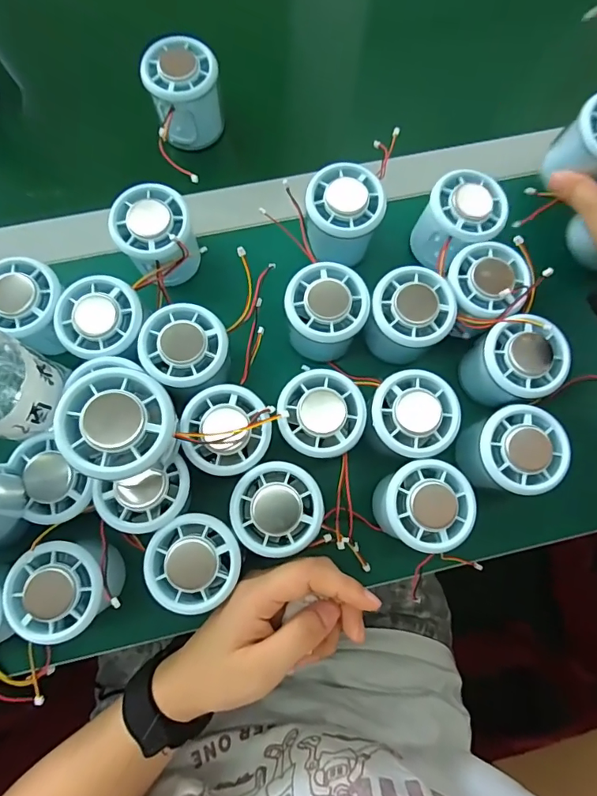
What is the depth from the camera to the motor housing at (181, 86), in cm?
37.4
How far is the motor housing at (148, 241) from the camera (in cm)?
34.0
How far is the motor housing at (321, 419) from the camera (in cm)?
31.6
